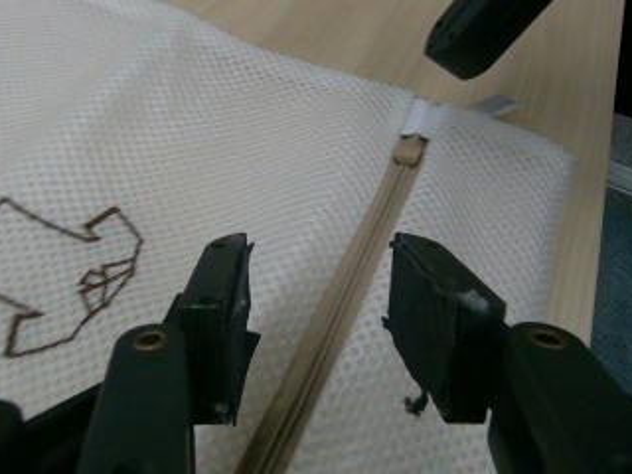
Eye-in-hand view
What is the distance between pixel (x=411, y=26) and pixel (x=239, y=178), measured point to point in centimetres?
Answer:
Approx. 17 cm.
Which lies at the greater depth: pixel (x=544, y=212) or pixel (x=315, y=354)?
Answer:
Pixel (x=544, y=212).
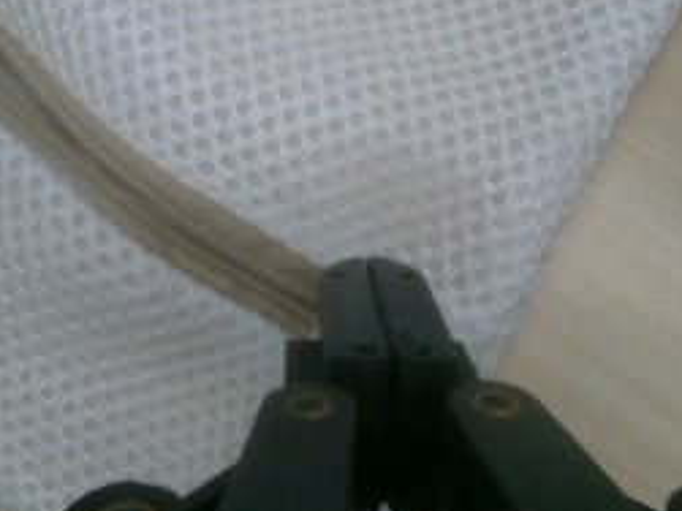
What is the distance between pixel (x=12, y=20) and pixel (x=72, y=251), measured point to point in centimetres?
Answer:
Approx. 6 cm.
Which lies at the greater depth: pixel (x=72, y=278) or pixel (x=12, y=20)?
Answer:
Pixel (x=12, y=20).
